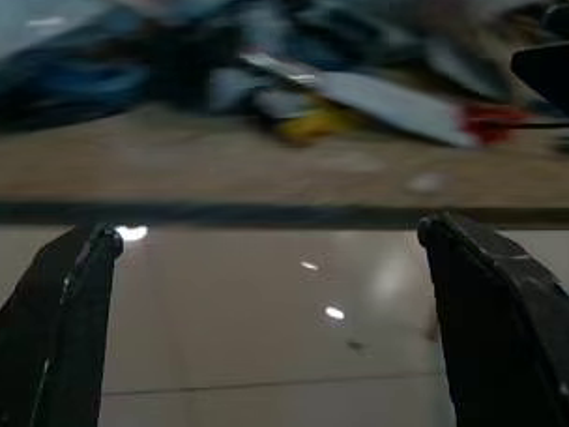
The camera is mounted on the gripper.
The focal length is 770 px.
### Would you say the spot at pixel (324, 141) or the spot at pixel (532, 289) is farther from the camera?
spot at pixel (324, 141)

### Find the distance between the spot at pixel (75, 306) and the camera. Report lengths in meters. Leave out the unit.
0.083

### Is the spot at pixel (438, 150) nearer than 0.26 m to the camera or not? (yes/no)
no

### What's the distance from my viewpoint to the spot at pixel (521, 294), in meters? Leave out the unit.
0.088

